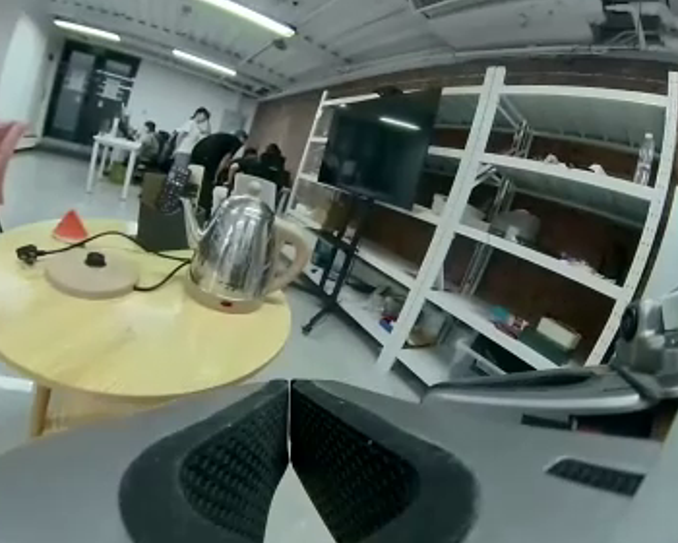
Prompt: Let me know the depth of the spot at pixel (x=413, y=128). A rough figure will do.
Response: The spot at pixel (x=413, y=128) sits about 159 cm away.

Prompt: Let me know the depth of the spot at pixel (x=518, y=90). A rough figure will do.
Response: The spot at pixel (x=518, y=90) sits about 140 cm away.

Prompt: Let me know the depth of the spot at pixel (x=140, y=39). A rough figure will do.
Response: The spot at pixel (x=140, y=39) sits about 350 cm away.

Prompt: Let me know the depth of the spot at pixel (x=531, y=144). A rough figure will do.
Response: The spot at pixel (x=531, y=144) sits about 187 cm away.

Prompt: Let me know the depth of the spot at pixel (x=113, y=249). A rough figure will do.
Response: The spot at pixel (x=113, y=249) sits about 49 cm away.

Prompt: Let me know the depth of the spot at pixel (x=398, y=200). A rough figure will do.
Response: The spot at pixel (x=398, y=200) sits about 170 cm away.

